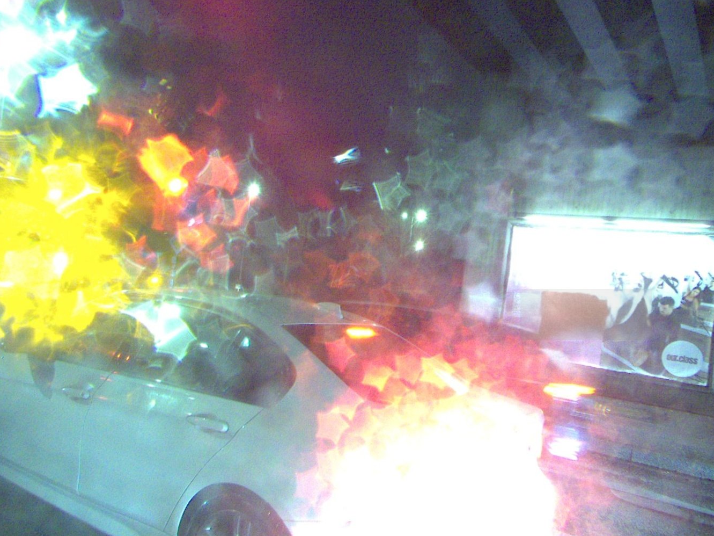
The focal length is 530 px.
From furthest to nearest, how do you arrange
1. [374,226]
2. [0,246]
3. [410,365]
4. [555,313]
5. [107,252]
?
[374,226]
[107,252]
[0,246]
[555,313]
[410,365]

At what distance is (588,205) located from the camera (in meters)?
10.4

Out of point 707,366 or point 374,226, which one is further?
point 374,226

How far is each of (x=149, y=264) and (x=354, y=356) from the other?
25.8 m

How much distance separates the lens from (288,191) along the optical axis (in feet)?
97.1

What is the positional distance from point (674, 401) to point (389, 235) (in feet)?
91.5

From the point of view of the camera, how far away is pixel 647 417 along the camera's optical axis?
341 inches

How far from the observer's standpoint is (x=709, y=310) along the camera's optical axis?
9.19 metres

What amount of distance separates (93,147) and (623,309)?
193 ft

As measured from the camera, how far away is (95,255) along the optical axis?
20.6m

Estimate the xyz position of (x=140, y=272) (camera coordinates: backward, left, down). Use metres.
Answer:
(-25.52, 10.48, 0.21)

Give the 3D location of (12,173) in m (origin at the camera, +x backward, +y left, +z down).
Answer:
(-25.00, 16.28, -4.27)

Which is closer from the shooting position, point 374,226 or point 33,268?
point 33,268

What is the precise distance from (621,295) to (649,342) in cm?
95

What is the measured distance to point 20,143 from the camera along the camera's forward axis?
24858 mm

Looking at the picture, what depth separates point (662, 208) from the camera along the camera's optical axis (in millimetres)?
9797

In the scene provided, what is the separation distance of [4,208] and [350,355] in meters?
12.2

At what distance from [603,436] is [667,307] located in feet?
8.22

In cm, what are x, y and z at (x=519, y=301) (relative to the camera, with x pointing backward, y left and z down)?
(-1072, -328, 66)

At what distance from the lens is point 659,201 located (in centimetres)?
984

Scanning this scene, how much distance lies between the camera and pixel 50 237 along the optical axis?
487 inches

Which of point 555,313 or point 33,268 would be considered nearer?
point 555,313

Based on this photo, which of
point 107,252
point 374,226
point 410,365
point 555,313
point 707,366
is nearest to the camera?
point 410,365
